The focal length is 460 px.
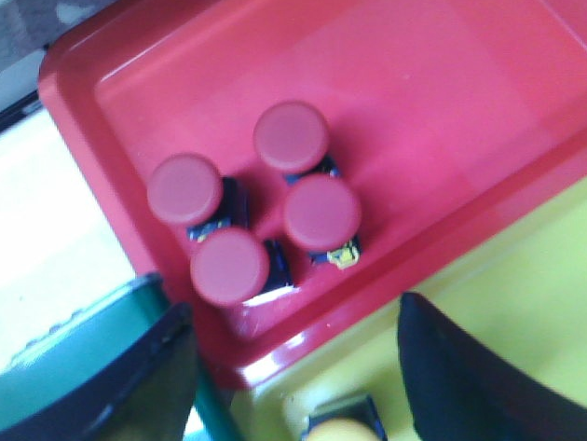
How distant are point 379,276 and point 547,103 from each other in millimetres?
152

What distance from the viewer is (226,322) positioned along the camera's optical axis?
0.288m

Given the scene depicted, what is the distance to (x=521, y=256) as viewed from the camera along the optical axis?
10.73 inches

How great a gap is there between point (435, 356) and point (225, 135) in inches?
9.79

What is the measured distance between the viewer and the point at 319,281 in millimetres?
285

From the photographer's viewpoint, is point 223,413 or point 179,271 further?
point 179,271

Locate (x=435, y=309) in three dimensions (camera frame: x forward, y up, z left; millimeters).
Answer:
(103, -20, -32)

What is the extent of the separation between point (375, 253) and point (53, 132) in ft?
0.800

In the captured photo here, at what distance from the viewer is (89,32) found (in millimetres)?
296

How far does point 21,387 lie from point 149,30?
0.233 metres

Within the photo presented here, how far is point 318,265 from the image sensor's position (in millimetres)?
286

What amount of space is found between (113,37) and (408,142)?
208 mm

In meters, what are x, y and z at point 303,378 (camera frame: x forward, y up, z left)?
(0.264, -0.089, -0.006)

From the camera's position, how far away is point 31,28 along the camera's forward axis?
263 millimetres

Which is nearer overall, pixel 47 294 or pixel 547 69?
pixel 547 69

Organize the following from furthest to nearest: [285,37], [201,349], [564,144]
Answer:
1. [285,37]
2. [564,144]
3. [201,349]

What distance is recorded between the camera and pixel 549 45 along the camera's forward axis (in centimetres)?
29.0

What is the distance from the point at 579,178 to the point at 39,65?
338 millimetres

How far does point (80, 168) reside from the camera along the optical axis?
0.290 metres

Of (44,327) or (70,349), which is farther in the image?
(44,327)

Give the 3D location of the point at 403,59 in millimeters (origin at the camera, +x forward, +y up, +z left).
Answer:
(302, 107, -73)

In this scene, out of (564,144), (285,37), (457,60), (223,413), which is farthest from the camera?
(285,37)

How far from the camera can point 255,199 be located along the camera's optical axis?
0.300 m
